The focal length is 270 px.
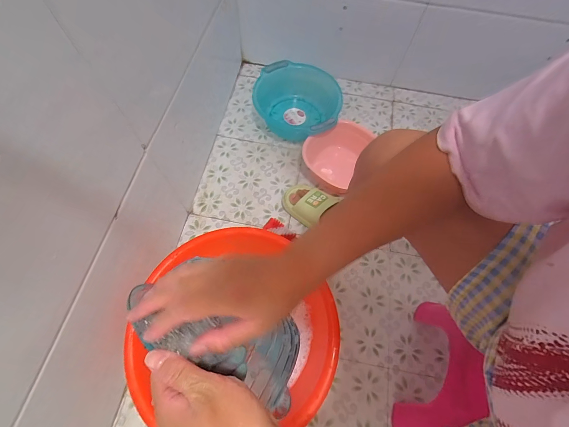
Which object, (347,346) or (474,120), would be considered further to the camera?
(347,346)

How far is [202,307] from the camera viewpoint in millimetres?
217

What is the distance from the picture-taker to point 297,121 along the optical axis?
1.017 metres

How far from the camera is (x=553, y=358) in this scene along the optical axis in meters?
0.195

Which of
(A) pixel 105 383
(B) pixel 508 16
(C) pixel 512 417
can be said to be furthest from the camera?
(B) pixel 508 16

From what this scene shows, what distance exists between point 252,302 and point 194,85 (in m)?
0.987

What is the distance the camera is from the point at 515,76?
99.9 cm

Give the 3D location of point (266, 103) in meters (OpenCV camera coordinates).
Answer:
(-0.067, -0.410, 1.021)

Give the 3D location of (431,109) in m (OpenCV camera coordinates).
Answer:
(0.565, -0.400, 1.051)

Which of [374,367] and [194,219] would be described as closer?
[374,367]

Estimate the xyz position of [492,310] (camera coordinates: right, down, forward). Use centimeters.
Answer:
(26.7, 12.4, 35.2)

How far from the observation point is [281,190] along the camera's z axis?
88.3cm

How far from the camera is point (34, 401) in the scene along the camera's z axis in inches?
22.48

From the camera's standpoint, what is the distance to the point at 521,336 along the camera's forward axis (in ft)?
0.707

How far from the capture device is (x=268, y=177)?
90.3cm

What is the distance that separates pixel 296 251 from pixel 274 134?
2.562 ft

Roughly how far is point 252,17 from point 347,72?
1.502 ft

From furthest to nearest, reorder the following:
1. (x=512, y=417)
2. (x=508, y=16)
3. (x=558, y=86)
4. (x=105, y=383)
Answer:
1. (x=508, y=16)
2. (x=105, y=383)
3. (x=512, y=417)
4. (x=558, y=86)

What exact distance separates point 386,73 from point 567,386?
4.089 feet

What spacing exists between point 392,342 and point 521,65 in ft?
3.456

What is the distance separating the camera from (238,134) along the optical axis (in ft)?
3.243

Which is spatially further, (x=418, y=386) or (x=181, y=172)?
(x=181, y=172)

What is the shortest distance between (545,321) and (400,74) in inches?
43.22
